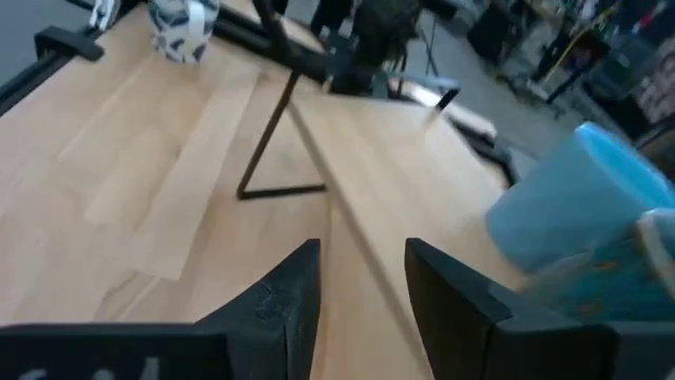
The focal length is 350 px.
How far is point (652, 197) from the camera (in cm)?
24.6
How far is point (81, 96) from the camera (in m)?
0.360
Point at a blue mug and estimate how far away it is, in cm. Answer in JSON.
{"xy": [594, 185], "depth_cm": 21.5}
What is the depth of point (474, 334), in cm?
6.5
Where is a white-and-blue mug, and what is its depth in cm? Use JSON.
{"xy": [181, 17], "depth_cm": 40.3}
